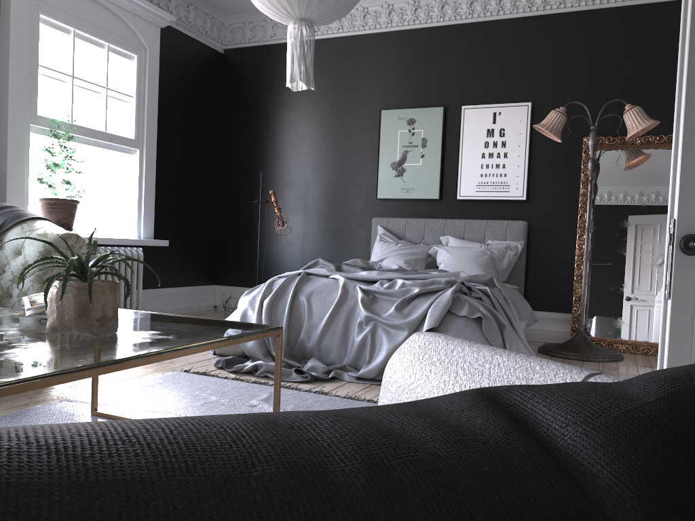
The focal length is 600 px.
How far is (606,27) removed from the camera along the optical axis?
623 cm

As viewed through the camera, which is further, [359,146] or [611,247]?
[359,146]

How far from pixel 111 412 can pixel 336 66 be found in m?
5.54

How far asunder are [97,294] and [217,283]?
621 centimetres

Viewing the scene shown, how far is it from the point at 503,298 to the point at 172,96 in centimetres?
486

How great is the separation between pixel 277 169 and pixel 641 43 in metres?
4.38

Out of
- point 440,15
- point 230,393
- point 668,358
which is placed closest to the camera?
point 668,358

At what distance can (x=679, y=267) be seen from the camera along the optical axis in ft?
7.19

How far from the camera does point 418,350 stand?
34.7 inches

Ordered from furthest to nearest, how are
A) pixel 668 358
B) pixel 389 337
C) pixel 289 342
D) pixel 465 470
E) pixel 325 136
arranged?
1. pixel 325 136
2. pixel 289 342
3. pixel 389 337
4. pixel 668 358
5. pixel 465 470

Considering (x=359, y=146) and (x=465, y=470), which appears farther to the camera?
(x=359, y=146)

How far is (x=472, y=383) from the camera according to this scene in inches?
29.0

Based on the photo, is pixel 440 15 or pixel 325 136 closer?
pixel 440 15

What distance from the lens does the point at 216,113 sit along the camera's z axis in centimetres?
807

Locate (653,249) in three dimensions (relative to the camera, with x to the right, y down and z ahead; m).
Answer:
(3.05, -0.22, 5.98)

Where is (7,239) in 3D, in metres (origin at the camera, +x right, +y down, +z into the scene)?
(-2.26, -0.22, 3.99)

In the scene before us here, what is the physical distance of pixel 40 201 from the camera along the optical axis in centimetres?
551

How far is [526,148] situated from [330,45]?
2.78m

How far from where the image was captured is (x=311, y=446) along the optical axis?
0.32m

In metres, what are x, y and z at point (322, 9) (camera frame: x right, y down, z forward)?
(-0.15, -1.51, 3.44)

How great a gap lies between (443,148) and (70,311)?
5.50 metres

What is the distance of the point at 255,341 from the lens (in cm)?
444

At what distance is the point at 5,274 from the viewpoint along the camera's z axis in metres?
3.95
